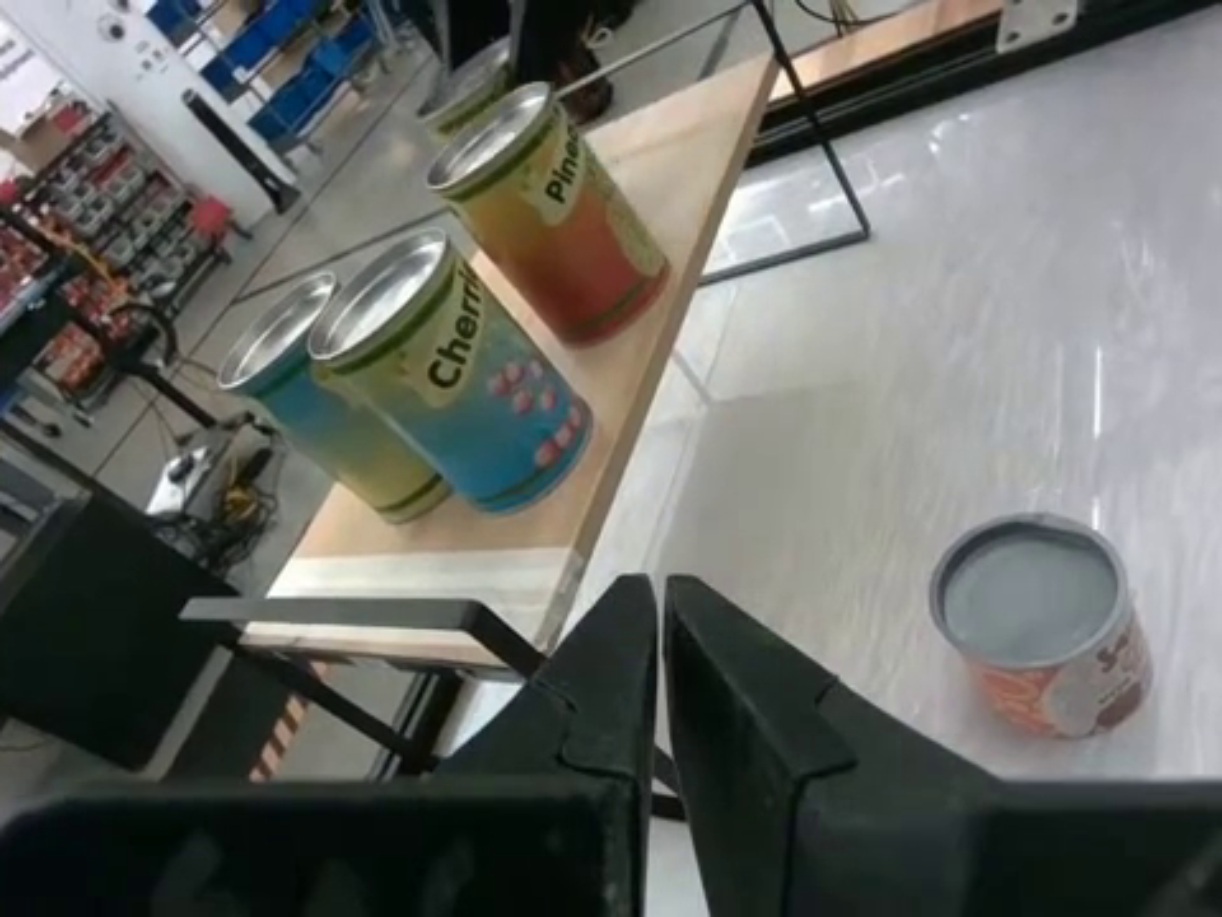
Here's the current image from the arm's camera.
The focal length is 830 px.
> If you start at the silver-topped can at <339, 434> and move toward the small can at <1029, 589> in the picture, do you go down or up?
down
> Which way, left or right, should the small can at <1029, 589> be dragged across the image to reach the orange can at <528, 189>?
left
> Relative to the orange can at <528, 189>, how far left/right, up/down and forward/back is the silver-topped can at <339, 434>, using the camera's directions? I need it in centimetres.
left 8.1 cm; down 9.8 cm; forward 1.9 cm
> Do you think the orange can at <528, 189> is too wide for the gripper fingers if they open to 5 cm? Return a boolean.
true
